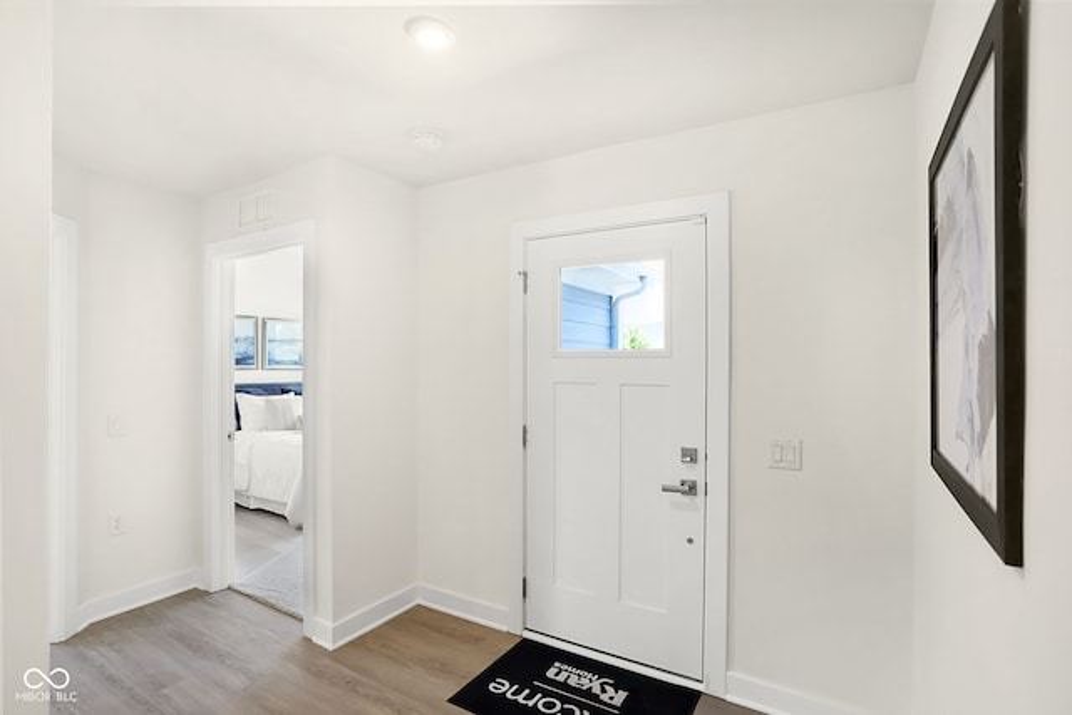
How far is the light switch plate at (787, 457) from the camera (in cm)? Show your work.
Endpoints: (768, 455), (802, 455)
Physical span ≈ 13.4 cm
Apparent span = 802 - 768 = 34 px
Focal length ≈ 530 px
Distance = focal length * physical span / apparent span = 530 * 13.4 / 34 = 208.9 cm
